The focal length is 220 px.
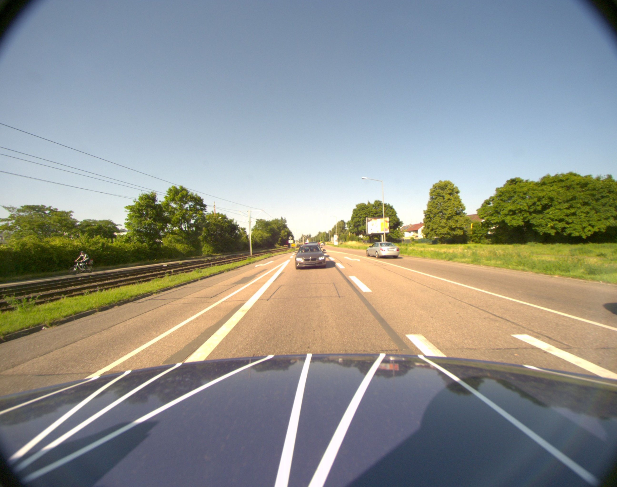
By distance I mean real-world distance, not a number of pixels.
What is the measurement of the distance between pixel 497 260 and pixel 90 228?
8367cm

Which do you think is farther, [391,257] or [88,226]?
[88,226]

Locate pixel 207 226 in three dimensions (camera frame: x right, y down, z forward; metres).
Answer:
(-17.83, -3.47, 37.81)

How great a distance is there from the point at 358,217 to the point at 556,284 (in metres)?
65.6

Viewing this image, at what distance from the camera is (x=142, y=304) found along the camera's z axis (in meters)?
7.05

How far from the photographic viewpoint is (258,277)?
447 inches

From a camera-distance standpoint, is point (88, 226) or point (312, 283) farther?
point (88, 226)

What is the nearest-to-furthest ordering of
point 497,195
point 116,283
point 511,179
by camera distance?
point 116,283 → point 497,195 → point 511,179

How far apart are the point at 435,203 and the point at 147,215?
2174 inches

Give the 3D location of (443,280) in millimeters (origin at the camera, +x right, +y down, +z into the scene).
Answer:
(5336, 1374, 8652)

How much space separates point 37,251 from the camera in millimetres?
16638

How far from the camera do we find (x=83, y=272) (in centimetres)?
1777

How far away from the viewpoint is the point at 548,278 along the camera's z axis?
26.7 ft

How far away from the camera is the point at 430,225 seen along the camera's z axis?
5114 cm

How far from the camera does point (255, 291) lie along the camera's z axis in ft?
25.8

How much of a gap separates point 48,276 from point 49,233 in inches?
2767

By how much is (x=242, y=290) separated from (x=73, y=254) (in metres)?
21.4

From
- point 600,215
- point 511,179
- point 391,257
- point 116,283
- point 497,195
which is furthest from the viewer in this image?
point 511,179

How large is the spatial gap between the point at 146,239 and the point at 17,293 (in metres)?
19.0

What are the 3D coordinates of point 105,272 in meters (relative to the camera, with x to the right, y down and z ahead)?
(-17.66, 2.29, 18.71)

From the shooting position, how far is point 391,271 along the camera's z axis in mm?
11267

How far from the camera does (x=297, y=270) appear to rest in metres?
12.5

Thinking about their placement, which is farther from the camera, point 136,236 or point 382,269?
point 136,236
